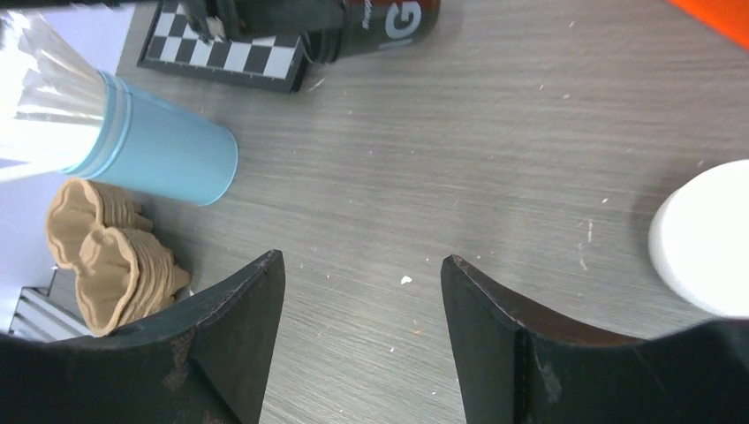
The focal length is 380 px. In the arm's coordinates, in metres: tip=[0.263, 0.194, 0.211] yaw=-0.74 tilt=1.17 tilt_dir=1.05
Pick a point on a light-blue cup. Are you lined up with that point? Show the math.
Light-blue cup: at (162, 154)
Going straight down, the gripper lands at: (472, 289)
Gap right in the picture ≈ -0.278 m
Gap up in the picture ≈ 0.137 m
Picture right, in the arm's axes = (cos(yaw), sin(yaw)) = (cos(-0.74), sin(-0.74)) = (0.738, -0.674)
Picture up, in the arm's axes = (-sin(yaw), cos(yaw)) = (0.674, 0.738)
Move = gap right × picture right + gap up × picture up = -0.278 × (0.738, -0.674) + 0.137 × (0.674, 0.738) = (-0.113, 0.288) m
Goal = tip + move = (0.263, 0.194) + (-0.113, 0.288) = (0.150, 0.482) m
Length of the move = √((-0.113)² + 0.288²) = 0.309 m
Lined up (within 0.02 m)? 0.309 ≥ 0.02, so no
